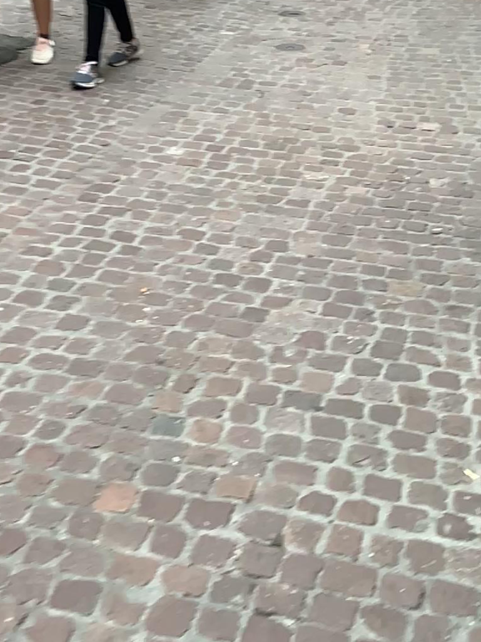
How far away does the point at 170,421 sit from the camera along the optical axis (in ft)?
8.51

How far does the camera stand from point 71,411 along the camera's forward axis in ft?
8.58

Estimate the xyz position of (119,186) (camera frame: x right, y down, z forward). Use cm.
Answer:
(-49, -54, 402)

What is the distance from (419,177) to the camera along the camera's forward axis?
167 inches

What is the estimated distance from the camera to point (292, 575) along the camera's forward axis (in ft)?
6.93

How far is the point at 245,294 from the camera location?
3.23 meters

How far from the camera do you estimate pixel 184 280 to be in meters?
3.31

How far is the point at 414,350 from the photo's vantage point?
9.66 feet

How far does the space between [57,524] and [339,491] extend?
657mm

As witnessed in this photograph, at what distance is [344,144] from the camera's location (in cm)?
458

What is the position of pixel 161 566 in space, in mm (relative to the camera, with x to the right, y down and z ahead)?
(-168, 520, 2123)

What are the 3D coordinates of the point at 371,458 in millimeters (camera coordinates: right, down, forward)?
(325, 340, 2478)

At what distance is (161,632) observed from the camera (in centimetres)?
196

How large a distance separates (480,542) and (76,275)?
1.67 m
